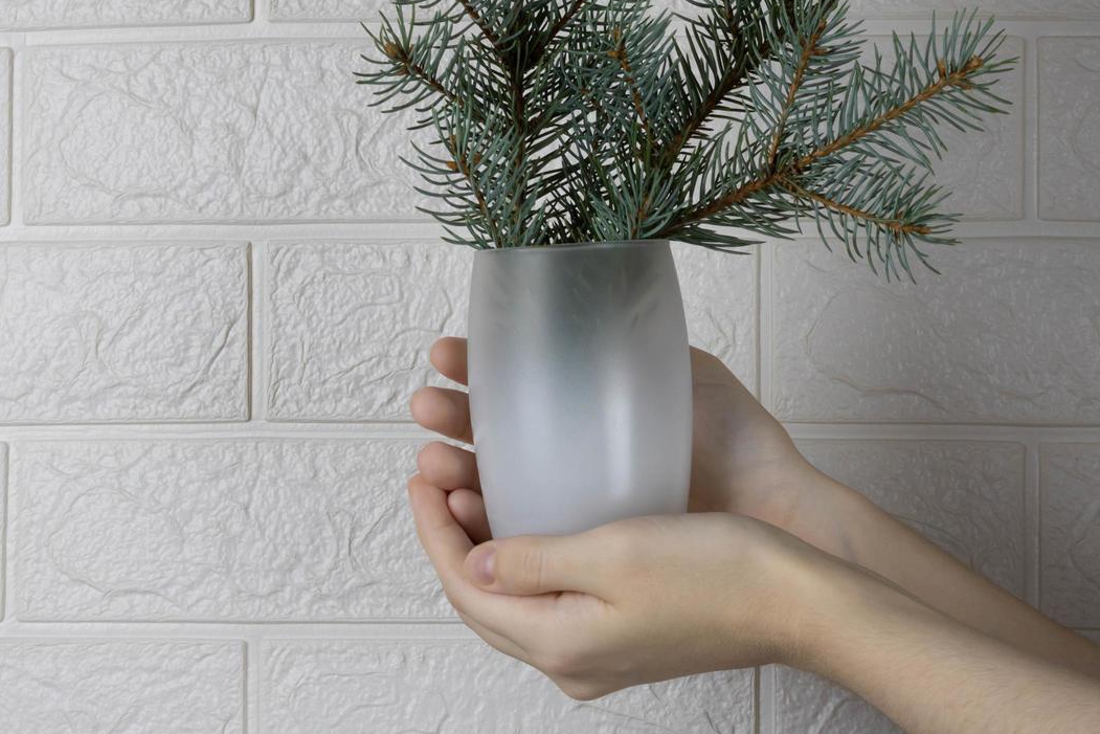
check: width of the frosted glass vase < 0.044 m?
no
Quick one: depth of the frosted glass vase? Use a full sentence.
The camera is separated from the frosted glass vase by 0.494 m.
